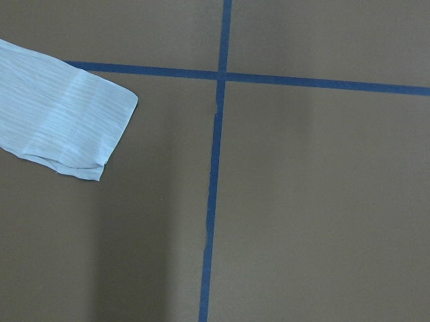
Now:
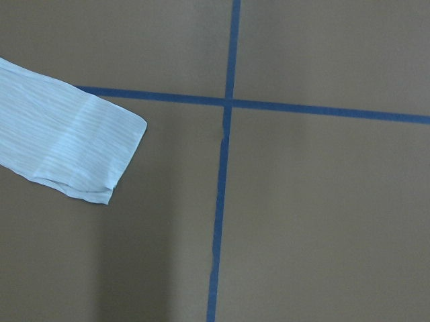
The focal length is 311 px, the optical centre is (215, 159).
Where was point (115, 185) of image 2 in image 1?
[107, 161]
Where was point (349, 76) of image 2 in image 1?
[346, 48]
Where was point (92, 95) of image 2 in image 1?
[81, 70]
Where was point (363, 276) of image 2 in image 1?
[362, 253]
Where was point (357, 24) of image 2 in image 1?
out of view
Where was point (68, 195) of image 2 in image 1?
[58, 172]
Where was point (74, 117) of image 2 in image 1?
[64, 92]
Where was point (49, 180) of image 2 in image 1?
[39, 156]
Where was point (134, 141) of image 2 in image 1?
[125, 116]
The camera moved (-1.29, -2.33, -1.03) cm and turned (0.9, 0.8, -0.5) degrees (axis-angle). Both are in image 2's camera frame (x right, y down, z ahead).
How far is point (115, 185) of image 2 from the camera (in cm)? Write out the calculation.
In image 1: (107, 161)
Lens distortion: small
With the camera's turn undone = (107, 161) rotated by (-0.9, -0.8, 0.5) degrees = (102, 165)
Parallax in y = 165 - 185 = -20 px
Pixels from centre = 165 - 159 = 6 px
Depth = (focal length * move down - pixels from centre * move ahead) / parallax = (311 * (-2.33) - 6 * (-1.03)) / (-20) = (-724.63 - (-6.18)) / (-20) = -718.45 / (-20) = 35.9 cm
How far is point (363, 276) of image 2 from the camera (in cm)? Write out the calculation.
In image 1: (362, 253)
Lens distortion: small
With the camera's turn undone = (362, 253) rotated by (-0.9, -0.8, 0.5) degrees = (357, 259)
Parallax in y = 259 - 276 = -17 px
Pixels from centre = 259 - 159 = 100 px
Depth = (focal length * move down - pixels from centre * move ahead) / parallax = (311 * (-2.33) - 100 * (-1.03)) / (-17) = (-724.63 - (-103)) / (-17) = -621.63 / (-17) = 36.6 cm
